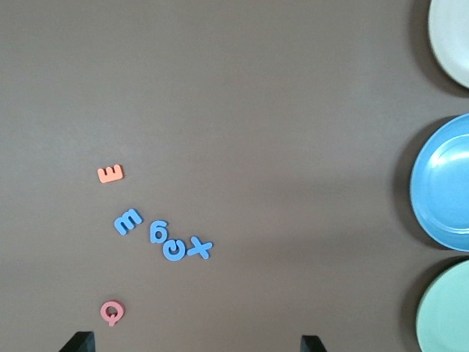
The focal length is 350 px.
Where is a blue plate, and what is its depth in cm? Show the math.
Location: (458, 174)
Edges: (458, 117), (458, 249)
Size in the image = 249 - 117 = 132 px
Real size: about 18.8 cm
Depth = focal length * real size / size in the image = 350 * 18.8 / 132 = 49.8 cm
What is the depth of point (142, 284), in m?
0.519
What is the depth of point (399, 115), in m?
0.495
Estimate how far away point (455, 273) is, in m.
0.521
